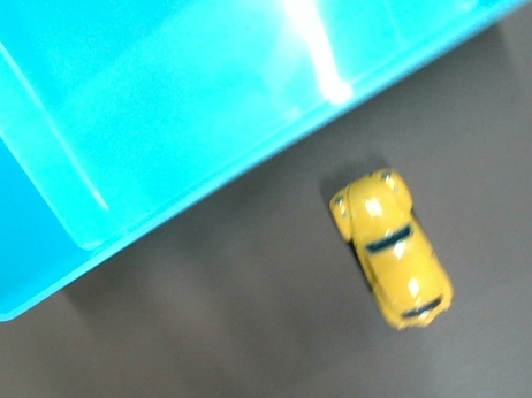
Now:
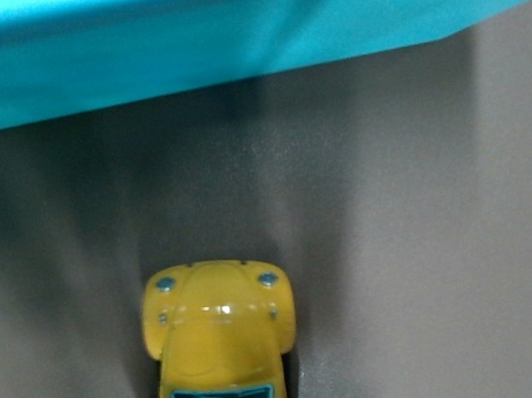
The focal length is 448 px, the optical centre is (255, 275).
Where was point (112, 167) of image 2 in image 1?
[316, 142]
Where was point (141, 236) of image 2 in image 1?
[339, 172]
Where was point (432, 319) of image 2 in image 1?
[513, 164]
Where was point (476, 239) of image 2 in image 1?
[526, 110]
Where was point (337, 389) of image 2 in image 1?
[468, 222]
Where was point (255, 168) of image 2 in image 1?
[388, 117]
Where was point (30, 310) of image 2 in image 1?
[293, 228]
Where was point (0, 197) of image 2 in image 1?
[267, 176]
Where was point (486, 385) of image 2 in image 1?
out of view
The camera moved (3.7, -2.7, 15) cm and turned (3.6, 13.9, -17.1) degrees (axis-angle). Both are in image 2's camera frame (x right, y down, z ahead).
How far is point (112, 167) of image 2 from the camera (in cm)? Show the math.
Match in image 1: (316, 142)
Lens distortion: small
Corrected for the turn = (316, 142) rotated by (-3.6, -13.9, 17.1) degrees = (240, 180)
Shift in x = 240 - 112 = 128 px
Pixels from centre = 240 - 255 = -15 px
Depth = (focal length * move right - pixels from centre * move ahead) / shift = (448 * 3.7 - (-15) * 15) / 128 = (1657.6 - (-225)) / 128 = 1882.6 / 128 = 14.7 cm
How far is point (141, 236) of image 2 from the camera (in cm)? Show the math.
Match in image 1: (339, 172)
Lens distortion: small
Corrected for the turn = (339, 172) rotated by (-3.6, -13.9, 17.1) degrees = (252, 215)
Shift in x = 252 - 141 = 111 px
Pixels from centre = 252 - 255 = -3 px
Depth = (focal length * move right - pixels from centre * move ahead) / shift = (448 * 3.7 - (-3) * 15) / 111 = (1657.6 - (-45)) / 111 = 1702.6 / 111 = 15.3 cm
